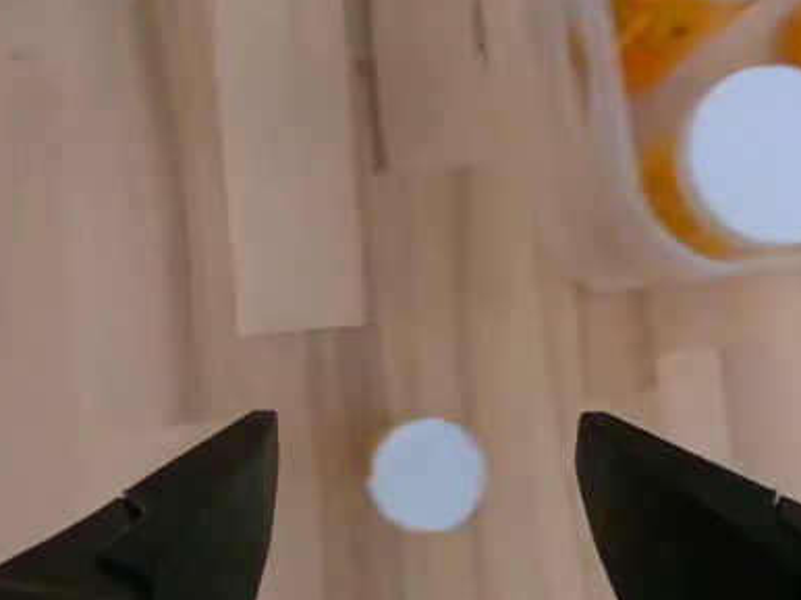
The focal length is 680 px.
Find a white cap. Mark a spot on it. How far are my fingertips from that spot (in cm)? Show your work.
Where the fingertips would meet: at (439, 438), depth ≈ 10.9 cm
White cap: at (772, 144), depth ≈ 16.5 cm
Ahead = object depth − fingertip depth = 16.5 − 10.9 = 5.6 cm
Right of the fingertips ≈ 8.7 cm
Down from the fingertips ≈ -6.2 cm
Distance = √(ahead² + right² + down²) = √(5.6² + 8.7² + (-6.2)²) = 12.1 cm
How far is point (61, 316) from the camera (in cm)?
22.0
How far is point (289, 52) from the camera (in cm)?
23.5
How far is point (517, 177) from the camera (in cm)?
23.4
